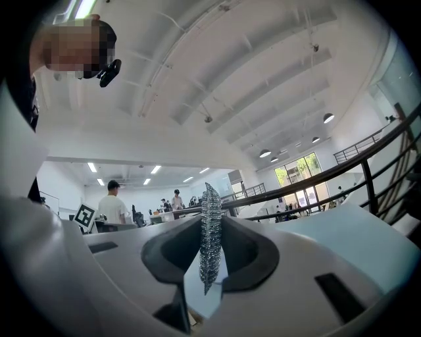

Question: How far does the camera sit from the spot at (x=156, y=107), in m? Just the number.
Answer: 2.38

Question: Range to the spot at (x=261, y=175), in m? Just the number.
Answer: 6.67

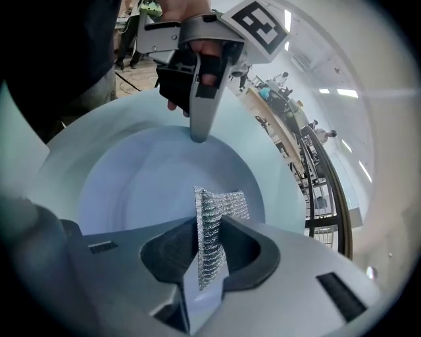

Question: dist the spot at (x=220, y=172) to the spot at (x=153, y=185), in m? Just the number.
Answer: 0.11

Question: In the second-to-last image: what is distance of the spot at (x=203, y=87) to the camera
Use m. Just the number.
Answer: 2.19

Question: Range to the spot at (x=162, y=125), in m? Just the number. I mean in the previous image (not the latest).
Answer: 2.74

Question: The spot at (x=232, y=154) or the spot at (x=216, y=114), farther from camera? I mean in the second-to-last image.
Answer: spot at (x=232, y=154)

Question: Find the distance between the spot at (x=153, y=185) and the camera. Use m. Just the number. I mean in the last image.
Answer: 0.12

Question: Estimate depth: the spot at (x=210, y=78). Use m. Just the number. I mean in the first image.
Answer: 2.14

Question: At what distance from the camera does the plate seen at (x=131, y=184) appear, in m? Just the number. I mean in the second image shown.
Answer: 0.10

